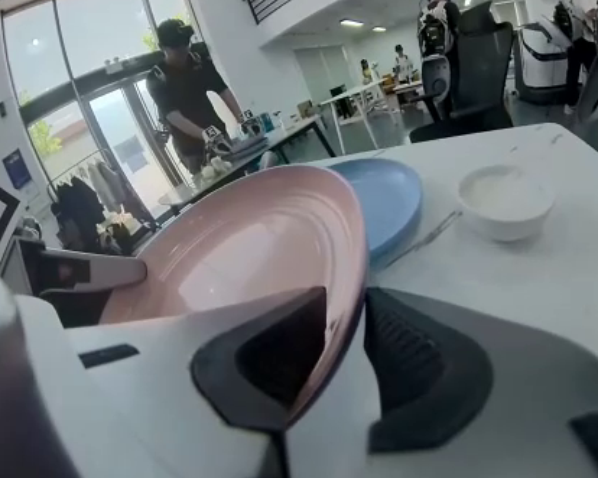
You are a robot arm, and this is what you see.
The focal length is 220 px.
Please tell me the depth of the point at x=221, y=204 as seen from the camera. Approx. 0.230 meters
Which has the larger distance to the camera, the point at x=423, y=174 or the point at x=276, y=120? The point at x=276, y=120
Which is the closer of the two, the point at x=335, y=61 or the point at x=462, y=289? The point at x=462, y=289
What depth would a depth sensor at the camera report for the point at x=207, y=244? Approx. 0.229 meters
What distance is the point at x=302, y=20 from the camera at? Approx. 2.959 meters
